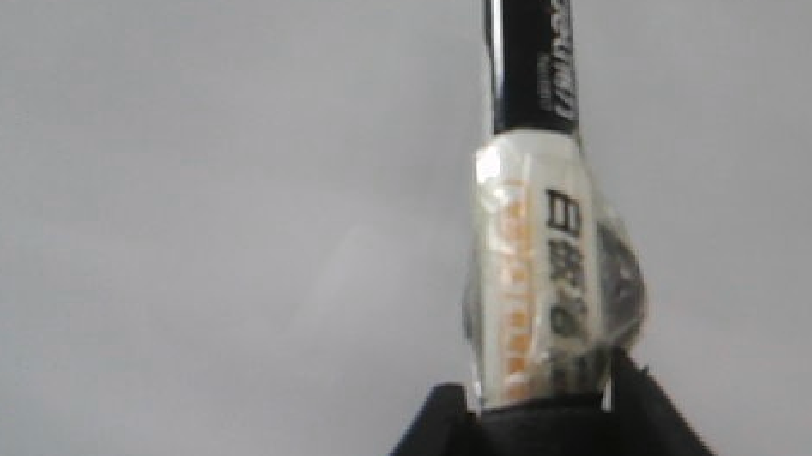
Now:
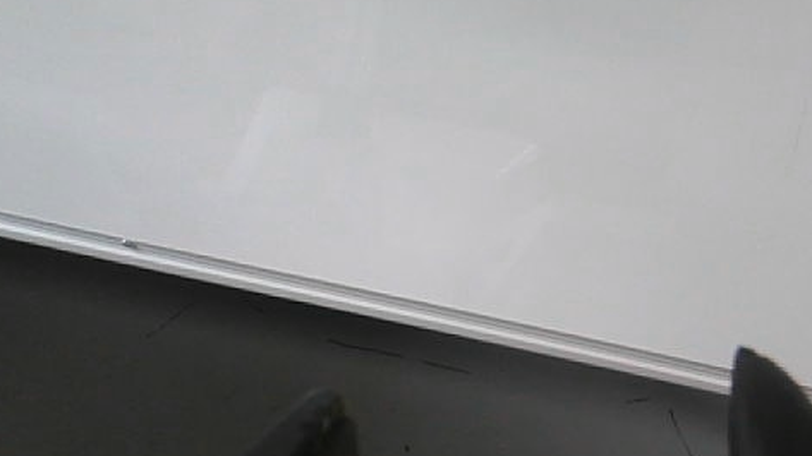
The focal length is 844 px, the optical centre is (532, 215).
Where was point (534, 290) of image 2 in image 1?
out of view
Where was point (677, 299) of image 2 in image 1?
out of view
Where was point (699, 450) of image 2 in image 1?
out of view
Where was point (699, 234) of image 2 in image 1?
out of view
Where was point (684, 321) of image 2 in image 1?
out of view
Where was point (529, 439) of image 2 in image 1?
out of view
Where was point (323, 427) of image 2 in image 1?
on the gripper
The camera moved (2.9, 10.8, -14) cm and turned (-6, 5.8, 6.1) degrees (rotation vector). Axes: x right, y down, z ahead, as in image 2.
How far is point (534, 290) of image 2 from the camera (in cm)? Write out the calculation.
In image 1: out of view, so can't triangulate
Estimated depth ≈ 46.7 cm
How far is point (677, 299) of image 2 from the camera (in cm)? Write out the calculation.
In image 1: out of view, so can't triangulate
Estimated depth ≈ 45.5 cm
